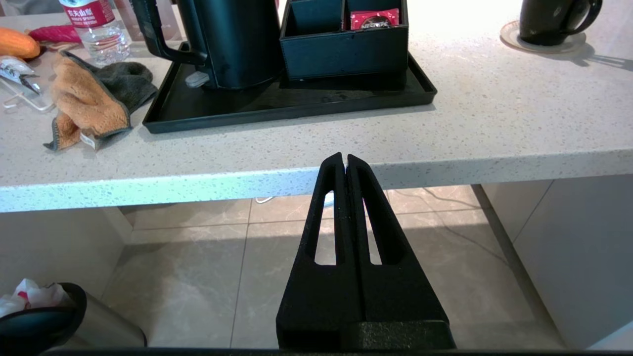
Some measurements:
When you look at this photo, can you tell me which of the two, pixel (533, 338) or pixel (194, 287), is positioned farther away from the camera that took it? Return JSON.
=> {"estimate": "pixel (194, 287)"}
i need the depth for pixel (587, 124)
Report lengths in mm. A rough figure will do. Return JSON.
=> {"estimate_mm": 377}
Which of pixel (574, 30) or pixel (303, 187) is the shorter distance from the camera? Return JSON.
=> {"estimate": "pixel (303, 187)"}
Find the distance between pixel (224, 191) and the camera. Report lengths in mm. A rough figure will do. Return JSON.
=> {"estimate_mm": 364}
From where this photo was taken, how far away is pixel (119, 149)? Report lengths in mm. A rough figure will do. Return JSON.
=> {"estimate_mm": 392}
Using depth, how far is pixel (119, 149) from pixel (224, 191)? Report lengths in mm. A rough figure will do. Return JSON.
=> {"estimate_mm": 151}
